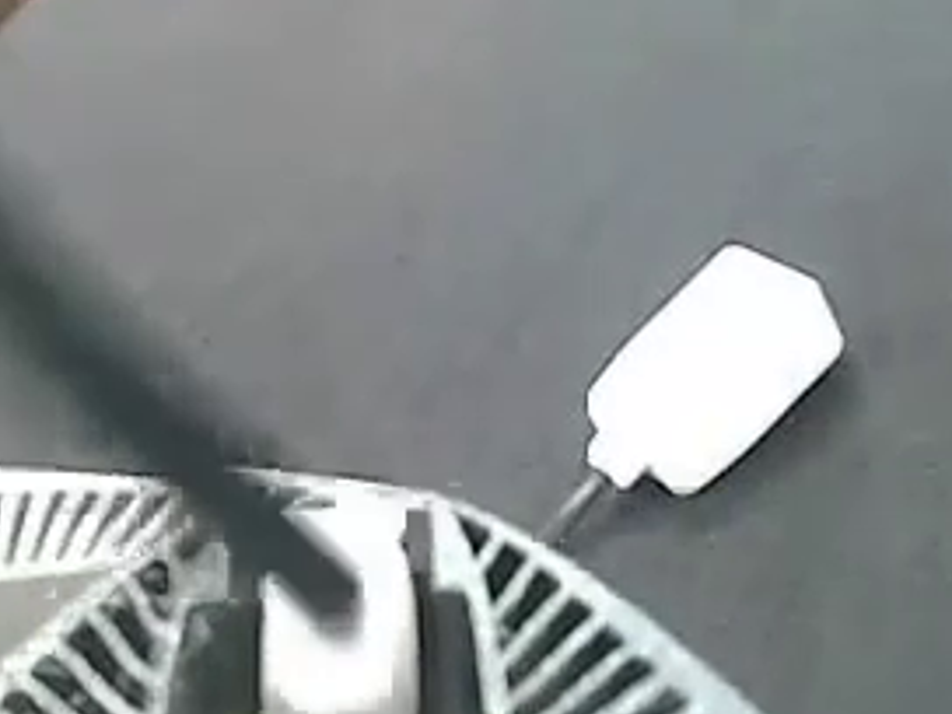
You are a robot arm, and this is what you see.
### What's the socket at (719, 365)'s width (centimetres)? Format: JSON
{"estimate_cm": 3.3}

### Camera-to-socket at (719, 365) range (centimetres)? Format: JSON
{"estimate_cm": 31.7}

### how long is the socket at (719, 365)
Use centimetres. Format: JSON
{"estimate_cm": 5.9}

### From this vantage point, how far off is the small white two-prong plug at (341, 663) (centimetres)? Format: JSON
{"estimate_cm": 11.5}

